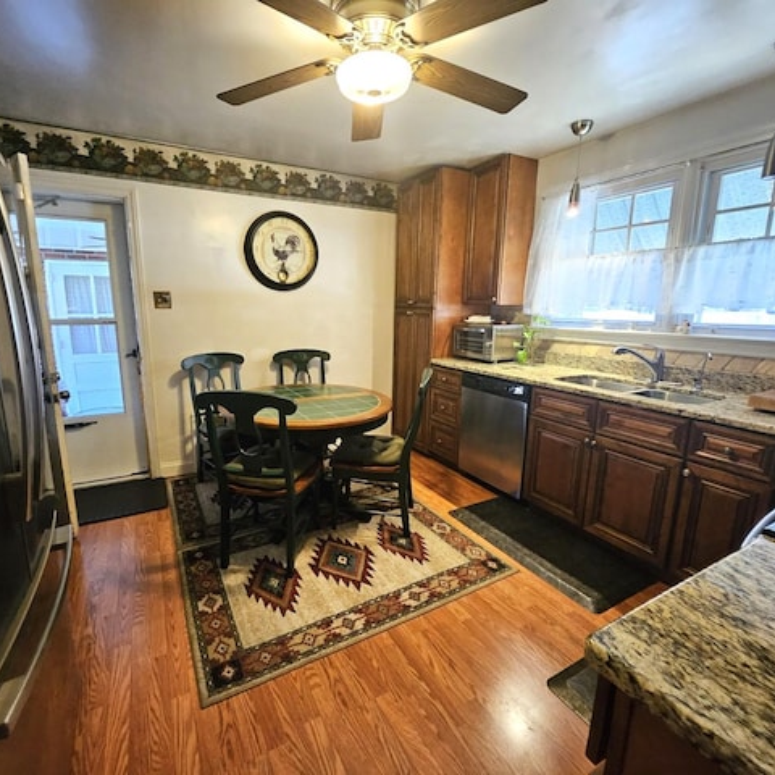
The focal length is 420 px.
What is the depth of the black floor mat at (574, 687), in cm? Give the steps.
Edge pixels: (548, 679), (589, 720)
Real size ≈ 21.0 cm
Size in pixels = √((589 − 548)² + (720 − 679)²) = 58 px
Distance from the camera = focal length × real size ÷ size in pixels = 420 × 21.0 ÷ 58 = 152.1 cm
